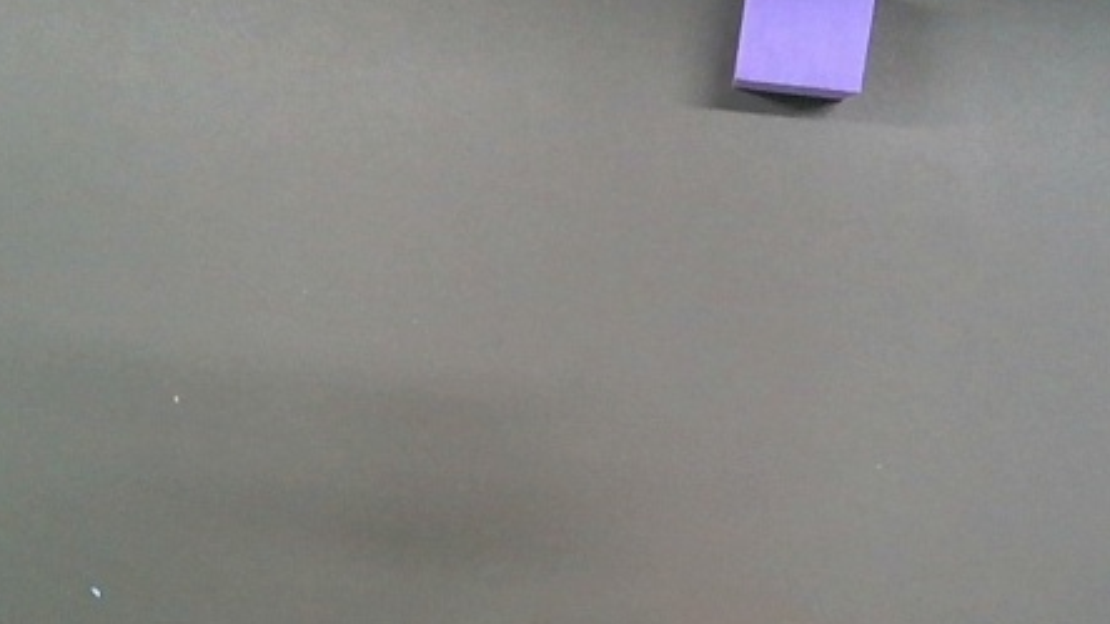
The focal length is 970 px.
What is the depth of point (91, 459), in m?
0.620
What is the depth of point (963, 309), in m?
0.534
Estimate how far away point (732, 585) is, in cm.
58.2
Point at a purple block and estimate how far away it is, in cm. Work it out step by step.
Location: (810, 8)
Opposite edges: (743, 18), (868, 33)
Span in the image = √((868 - 743)² + (33 - 18)²) = 126 px
Actual span ≈ 6.0 cm
Distance from the camera = focal length × actual span / span in the image = 970 × 6.0 / 126 = 46.2 cm
